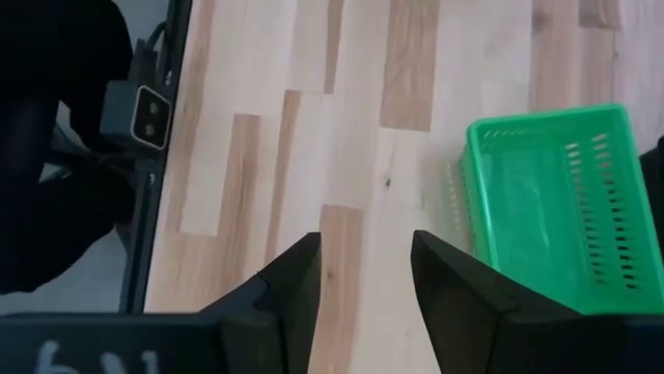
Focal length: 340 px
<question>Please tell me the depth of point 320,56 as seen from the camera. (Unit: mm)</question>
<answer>Around 310 millimeters.</answer>
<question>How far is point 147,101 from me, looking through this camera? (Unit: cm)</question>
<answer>26.2 centimeters or so.</answer>
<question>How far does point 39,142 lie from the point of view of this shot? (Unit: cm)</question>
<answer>About 55.5 centimeters.</answer>
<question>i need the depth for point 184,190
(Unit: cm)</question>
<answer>Close to 29.5 centimeters.</answer>
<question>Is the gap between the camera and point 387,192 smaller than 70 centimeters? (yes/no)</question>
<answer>yes</answer>
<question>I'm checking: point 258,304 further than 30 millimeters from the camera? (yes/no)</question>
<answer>yes</answer>
